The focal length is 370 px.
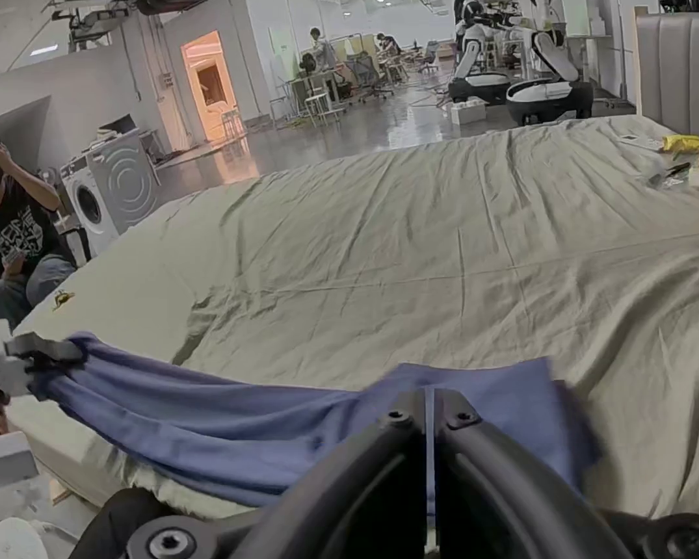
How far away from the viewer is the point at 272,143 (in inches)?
205.95

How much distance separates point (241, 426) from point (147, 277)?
633 mm

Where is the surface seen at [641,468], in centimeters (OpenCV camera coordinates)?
(22.9, 17.1, 21.6)

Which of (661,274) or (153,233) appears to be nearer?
(661,274)

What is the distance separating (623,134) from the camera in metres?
0.77

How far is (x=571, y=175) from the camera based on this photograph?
662mm

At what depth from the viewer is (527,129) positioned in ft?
3.31

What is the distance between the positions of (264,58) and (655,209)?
7573 mm

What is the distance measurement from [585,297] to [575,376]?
0.13m

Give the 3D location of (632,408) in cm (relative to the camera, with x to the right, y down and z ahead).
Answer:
(25.3, 13.2, 26.2)

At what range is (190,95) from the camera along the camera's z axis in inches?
268.48

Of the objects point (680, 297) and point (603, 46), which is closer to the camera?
point (680, 297)

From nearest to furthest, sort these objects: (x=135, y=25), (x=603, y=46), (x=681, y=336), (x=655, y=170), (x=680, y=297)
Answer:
(x=681, y=336) < (x=680, y=297) < (x=655, y=170) < (x=603, y=46) < (x=135, y=25)

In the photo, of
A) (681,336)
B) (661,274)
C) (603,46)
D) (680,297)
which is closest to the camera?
(681,336)

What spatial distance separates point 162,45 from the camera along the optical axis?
6380 millimetres

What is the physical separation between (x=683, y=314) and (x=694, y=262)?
116 millimetres

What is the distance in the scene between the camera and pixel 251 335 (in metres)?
0.55

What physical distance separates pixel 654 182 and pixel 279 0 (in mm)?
8289

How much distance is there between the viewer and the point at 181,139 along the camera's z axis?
7195 mm

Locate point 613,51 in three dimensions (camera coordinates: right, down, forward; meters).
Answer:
(2.493, -2.225, 2.452)

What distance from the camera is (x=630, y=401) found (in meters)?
0.27

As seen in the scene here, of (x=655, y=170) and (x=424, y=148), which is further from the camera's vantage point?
(x=424, y=148)

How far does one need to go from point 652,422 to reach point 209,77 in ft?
27.79
